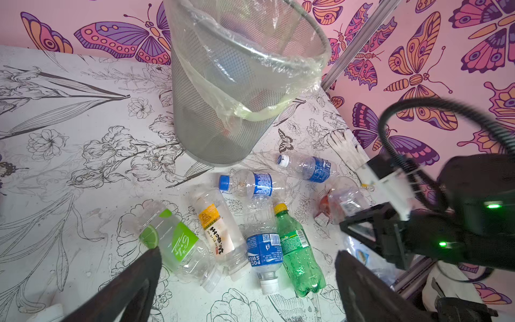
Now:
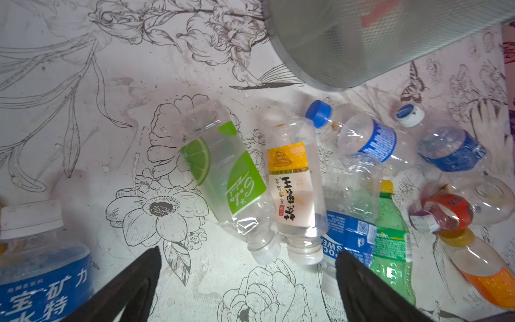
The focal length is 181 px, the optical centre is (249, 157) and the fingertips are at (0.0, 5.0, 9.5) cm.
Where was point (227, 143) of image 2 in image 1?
[167, 222]
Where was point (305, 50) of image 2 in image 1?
[205, 152]
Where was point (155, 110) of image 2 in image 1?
[118, 221]
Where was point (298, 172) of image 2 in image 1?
[216, 221]
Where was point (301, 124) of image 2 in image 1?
[214, 192]
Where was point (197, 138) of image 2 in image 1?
[147, 226]
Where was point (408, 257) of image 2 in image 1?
[304, 244]
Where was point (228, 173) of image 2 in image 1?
[171, 238]
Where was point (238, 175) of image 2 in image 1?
[177, 237]
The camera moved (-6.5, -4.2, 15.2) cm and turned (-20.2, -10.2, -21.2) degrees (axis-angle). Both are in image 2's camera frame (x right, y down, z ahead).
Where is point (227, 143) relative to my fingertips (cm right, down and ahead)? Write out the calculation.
Match in image 1: (167, 222)
Lens distortion: small, but non-square pixels can throw off triangulation
Estimated depth ≈ 16.6 cm
Right of the camera = (x − centre x) × depth / focal length = (227 − 249) × 16.6 / 181 = -2.0 cm
Down from the camera = (y − centre y) × depth / focal length = (143 − 157) × 16.6 / 181 = -1.3 cm
Offset = (right, down, depth) − fingertips = (-2.0, -1.3, 16.6) − (0.0, 5.0, 9.5) = (-2.0, -6.3, 7.1) cm
Is that point where the fingertips would close? no
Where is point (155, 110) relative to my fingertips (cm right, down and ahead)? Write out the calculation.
Match in image 1: (118, 221)
Lens distortion: small
Without the rotation = (118, 221) rotated by (20.2, 10.2, 21.2) degrees = (162, 113)
Disparity in x = 162 − 155 = 7 px, too small to triangulate
Estimated depth ≈ 20.2 cm
Right of the camera ≈ -10.5 cm
Down from the camera ≈ -5.0 cm
Offset = (right, down, depth) − fingertips = (-10.5, -5.0, 20.2) − (0.0, 5.0, 9.5) = (-10.5, -10.0, 10.7) cm
Is that point where the fingertips would close? no
